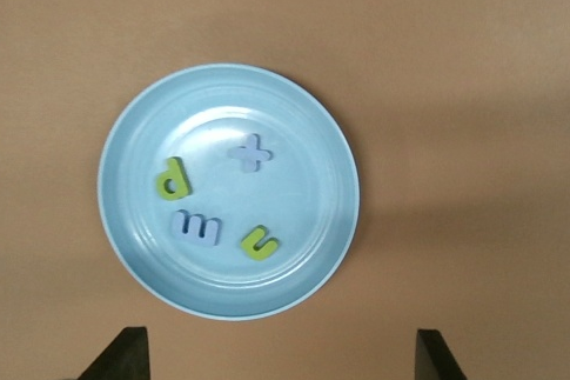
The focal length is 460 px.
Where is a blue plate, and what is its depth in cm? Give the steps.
Location: (229, 180)
Edges: (98, 191), (359, 191)
Apparent size = 359 − 98 = 261 px
Actual size ≈ 19.8 cm
Depth = focal length × actual size ÷ apparent size = 460 × 19.8 ÷ 261 = 34.9 cm
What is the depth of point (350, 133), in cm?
36.0
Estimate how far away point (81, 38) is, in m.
0.351
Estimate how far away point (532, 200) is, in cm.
36.7
